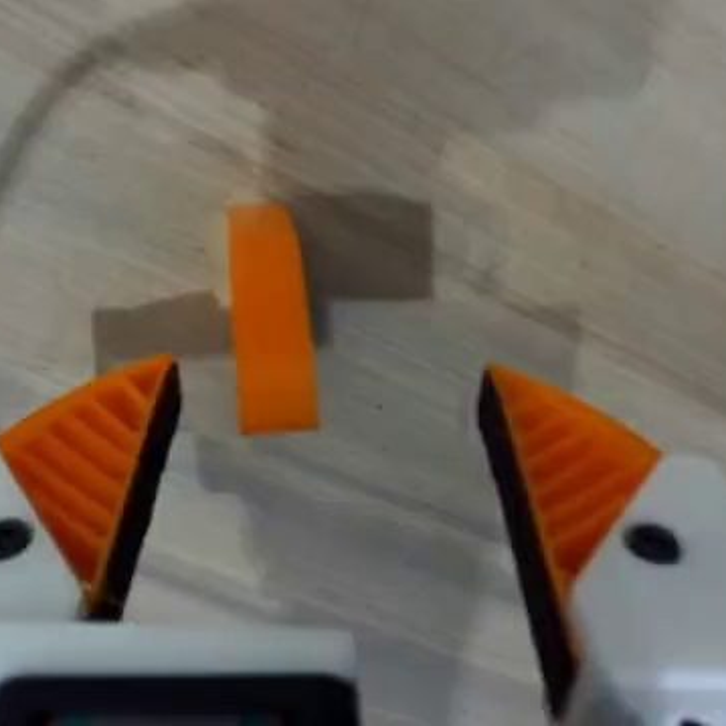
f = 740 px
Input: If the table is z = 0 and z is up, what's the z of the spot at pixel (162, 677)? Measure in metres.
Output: 0.176 metres
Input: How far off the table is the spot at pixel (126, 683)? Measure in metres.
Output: 0.176 metres
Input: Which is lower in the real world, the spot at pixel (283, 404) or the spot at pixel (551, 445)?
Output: the spot at pixel (283, 404)
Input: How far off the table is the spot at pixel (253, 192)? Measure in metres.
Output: 0.000 metres
